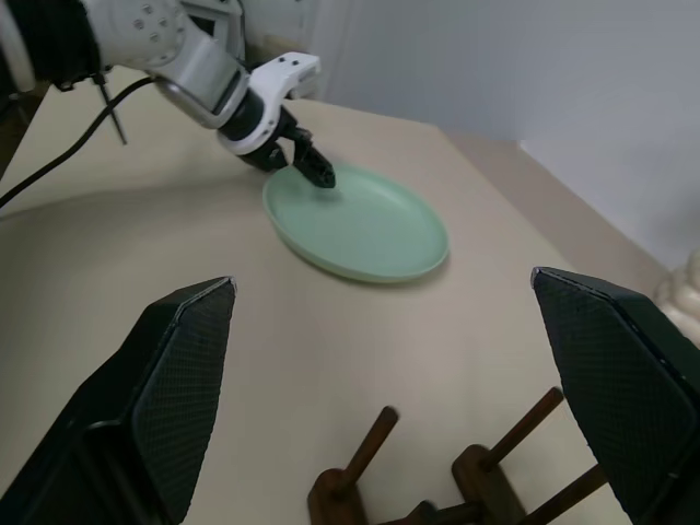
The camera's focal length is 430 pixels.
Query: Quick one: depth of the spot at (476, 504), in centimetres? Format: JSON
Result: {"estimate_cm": 24.0}
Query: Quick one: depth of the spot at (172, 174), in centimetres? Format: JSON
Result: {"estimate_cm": 42.4}
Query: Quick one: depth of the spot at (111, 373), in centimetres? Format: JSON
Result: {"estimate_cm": 6.2}
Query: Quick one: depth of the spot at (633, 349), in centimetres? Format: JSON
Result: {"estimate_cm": 6.7}
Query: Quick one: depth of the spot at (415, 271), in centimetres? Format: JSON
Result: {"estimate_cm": 39.6}
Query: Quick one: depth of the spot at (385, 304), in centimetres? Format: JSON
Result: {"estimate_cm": 36.8}
